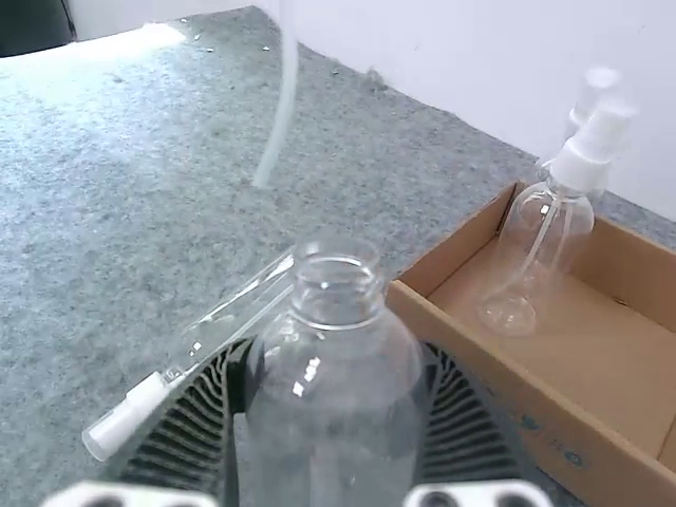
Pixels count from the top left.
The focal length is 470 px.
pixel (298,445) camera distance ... 11.2 centimetres.
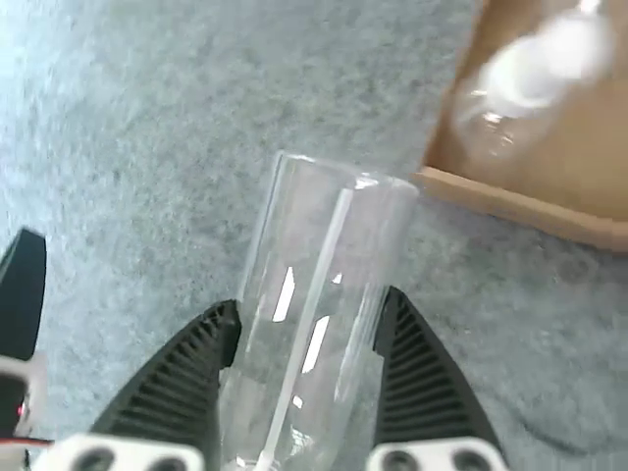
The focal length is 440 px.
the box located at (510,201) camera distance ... 21.1 centimetres.
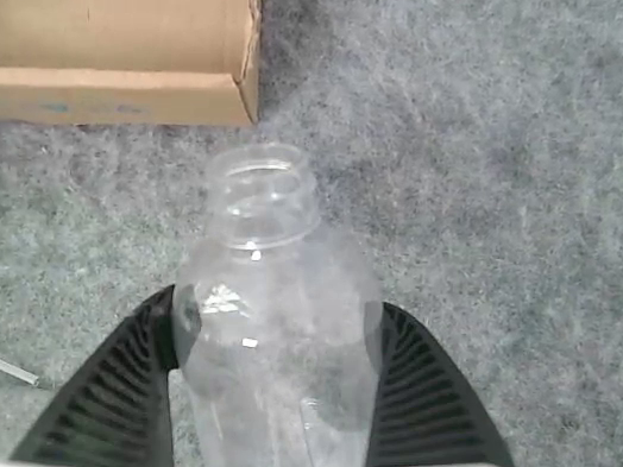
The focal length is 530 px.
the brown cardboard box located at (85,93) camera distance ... 15.2 centimetres.
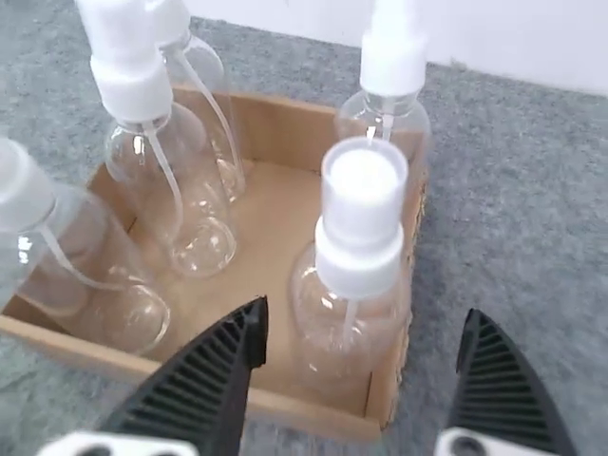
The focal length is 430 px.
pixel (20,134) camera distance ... 29.5 centimetres.
